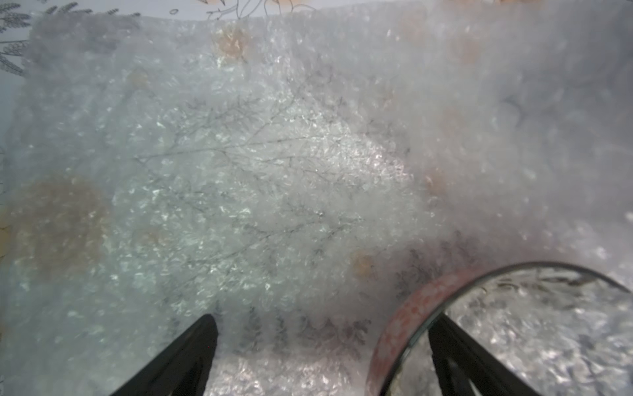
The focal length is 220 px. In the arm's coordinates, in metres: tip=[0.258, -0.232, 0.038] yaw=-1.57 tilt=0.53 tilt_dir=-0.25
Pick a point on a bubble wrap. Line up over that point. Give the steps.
Bubble wrap: at (258, 172)
Going straight down, the gripper lands at: (313, 298)
Error right in the image ~ -0.029 m
Error up in the image ~ 0.064 m
Image right, in the arm's axes = (cos(yaw), sin(yaw)) = (cos(-1.57), sin(-1.57)) = (0.001, -1.000)
Image up, in the arm's axes = (-sin(yaw), cos(yaw)) = (1.000, 0.001)
Move = error right * image right + error up * image up = -0.029 * (0.001, -1.000) + 0.064 * (1.000, 0.001) = (0.064, 0.029) m
Target = tip + move = (0.258, -0.232) + (0.064, 0.029) = (0.322, -0.203) m
Distance to move = sqrt(0.064**2 + 0.029**2) = 0.070 m
Lined up to begin with (within 0.02 m)? 0.070 >= 0.02, so no
